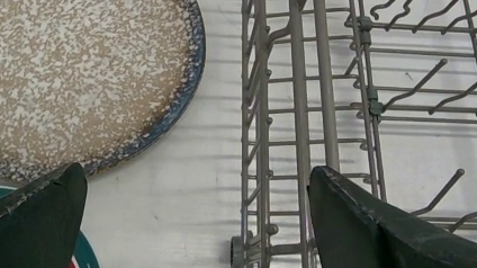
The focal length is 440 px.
Left or right: which way does the rack at (x=411, y=30) travel to reach the speckled plate at (x=55, y=53) in this shot? left
If the gripper moves 4 inches forward, will its fingertips overshoot the speckled plate at (x=55, y=53)? no
Does pushing the gripper 9 inches ahead make its fingertips overshoot the rack at (x=411, y=30)? no
